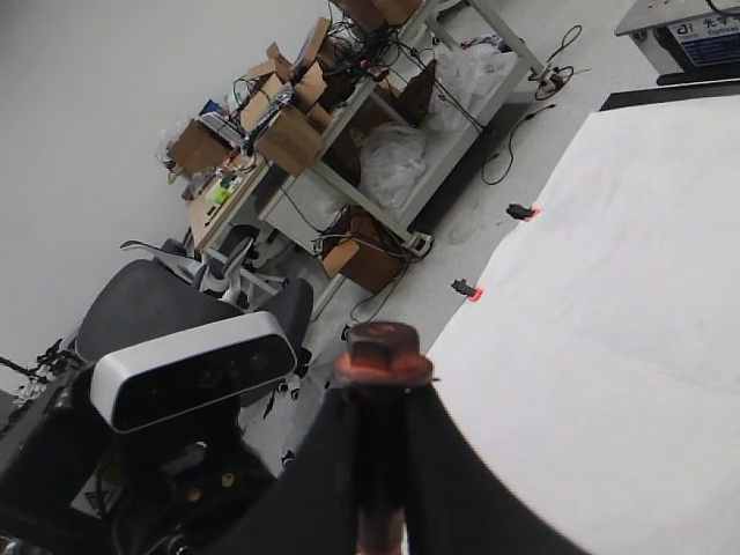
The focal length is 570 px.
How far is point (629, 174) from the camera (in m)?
0.646
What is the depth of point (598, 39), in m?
2.551
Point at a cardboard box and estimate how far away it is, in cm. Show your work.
Position in the image: (291, 143)
Endpoints: (270, 124), (314, 159)
Apparent size = √((314 − 270)² + (159 − 124)²) = 56 px
Physical size ≈ 22.4 cm
Depth = focal length × physical size / apparent size = 570 × 22.4 / 56 = 228.0 cm
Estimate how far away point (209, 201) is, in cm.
319.8
